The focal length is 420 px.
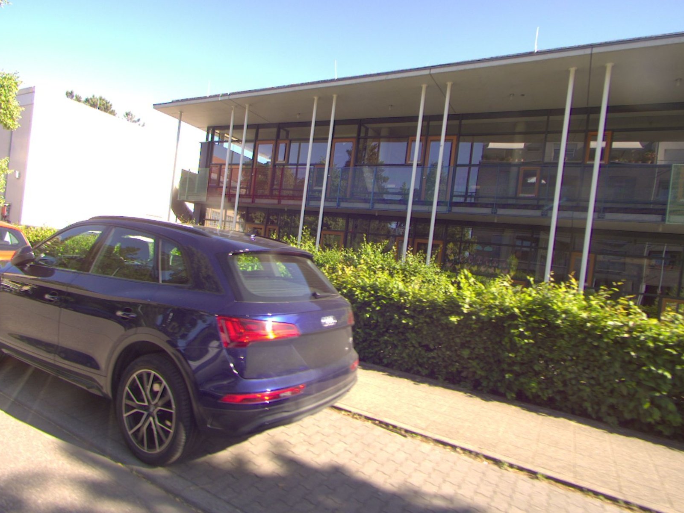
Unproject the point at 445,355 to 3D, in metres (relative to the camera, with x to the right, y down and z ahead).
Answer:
(1.40, 1.30, 5.80)

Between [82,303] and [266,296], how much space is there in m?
1.54

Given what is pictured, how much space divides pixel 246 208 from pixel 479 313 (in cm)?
1438

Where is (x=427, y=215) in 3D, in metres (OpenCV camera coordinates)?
(2.80, -1.31, 14.15)

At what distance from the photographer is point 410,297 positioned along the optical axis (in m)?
6.15

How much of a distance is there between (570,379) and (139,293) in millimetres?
4782

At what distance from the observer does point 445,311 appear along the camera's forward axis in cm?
594

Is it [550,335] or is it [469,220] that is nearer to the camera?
[550,335]

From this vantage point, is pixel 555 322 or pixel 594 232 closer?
pixel 555 322

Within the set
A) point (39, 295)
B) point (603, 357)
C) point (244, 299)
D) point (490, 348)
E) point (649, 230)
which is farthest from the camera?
point (649, 230)

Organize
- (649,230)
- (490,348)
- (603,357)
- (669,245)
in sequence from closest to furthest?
(603,357), (490,348), (649,230), (669,245)

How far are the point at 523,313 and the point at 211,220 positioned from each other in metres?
16.3

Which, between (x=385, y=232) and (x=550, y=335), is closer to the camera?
(x=550, y=335)

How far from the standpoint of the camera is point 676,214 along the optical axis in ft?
34.3

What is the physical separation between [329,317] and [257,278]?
63cm

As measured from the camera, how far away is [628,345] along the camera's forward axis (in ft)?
16.0

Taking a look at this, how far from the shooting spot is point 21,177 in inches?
850

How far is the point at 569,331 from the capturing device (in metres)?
5.12

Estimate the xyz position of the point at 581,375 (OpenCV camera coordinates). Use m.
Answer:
(2.79, 1.35, 5.05)

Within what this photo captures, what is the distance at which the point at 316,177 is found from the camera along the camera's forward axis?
1700 centimetres

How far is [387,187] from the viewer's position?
1387cm

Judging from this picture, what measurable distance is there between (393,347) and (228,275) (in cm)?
381

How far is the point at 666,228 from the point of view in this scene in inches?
452
